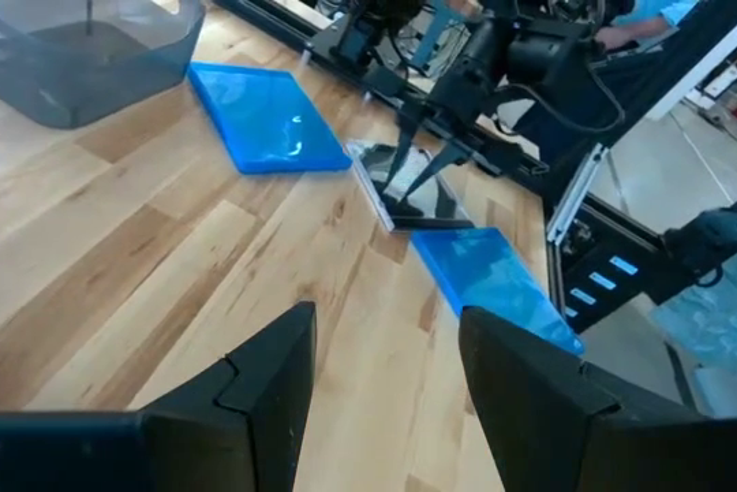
The separation between the fingertips and the blue case near (276, 131) measures 43.0 cm.
